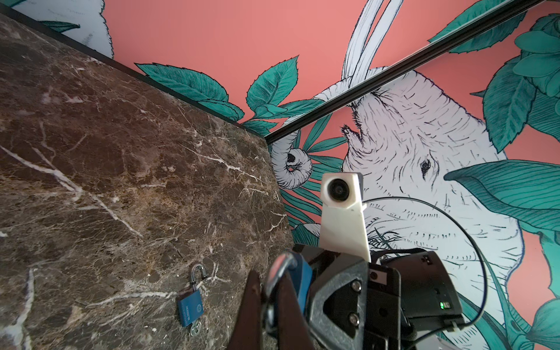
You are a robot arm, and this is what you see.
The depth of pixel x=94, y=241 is 24.2 cm.
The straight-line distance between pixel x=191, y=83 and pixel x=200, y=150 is 16.3 cm.
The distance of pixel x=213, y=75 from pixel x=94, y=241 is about 39.6 cm.
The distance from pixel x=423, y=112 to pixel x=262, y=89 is 52.4 cm.
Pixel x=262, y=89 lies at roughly 59.3 cm from the camera.
